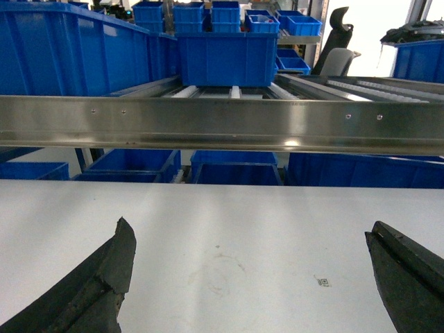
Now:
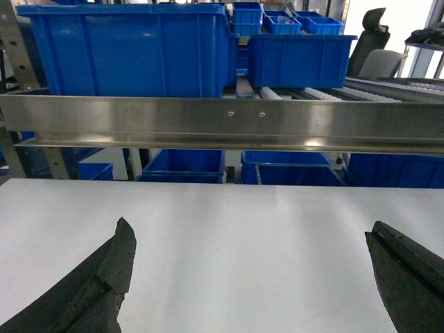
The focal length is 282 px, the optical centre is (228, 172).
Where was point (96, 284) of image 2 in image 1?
on the gripper
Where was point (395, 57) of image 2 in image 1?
[347, 56]
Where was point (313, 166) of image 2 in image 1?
[258, 165]
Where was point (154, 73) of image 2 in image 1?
[15, 70]
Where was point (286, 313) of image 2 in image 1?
hidden
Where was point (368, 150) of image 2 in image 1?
[236, 147]
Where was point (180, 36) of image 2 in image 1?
[32, 34]
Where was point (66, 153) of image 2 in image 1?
out of view
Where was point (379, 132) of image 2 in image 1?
[244, 130]
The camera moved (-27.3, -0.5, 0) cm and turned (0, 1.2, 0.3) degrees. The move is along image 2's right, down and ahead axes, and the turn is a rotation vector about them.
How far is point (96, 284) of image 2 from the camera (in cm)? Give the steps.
Match in image 1: it moves with the camera, so can't triangulate
Depth by eye ≈ 8.0 cm
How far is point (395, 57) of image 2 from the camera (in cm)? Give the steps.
Match in image 1: (347, 56)
Lens distortion: small
With the camera's turn undone = (347, 56) rotated by (0, -1.2, -0.3) degrees = (340, 56)
Parallax in x = 340 - 395 = -55 px
Pixels from centre = 340 - 228 = 112 px
Depth = (focal length * move right - pixels from centre * move ahead) / parallax = (282 * (-27.3) - 112 * 0) / (-55) = (-7698.6 - 0) / (-55) = -7698.6 / (-55) = 140.0 cm
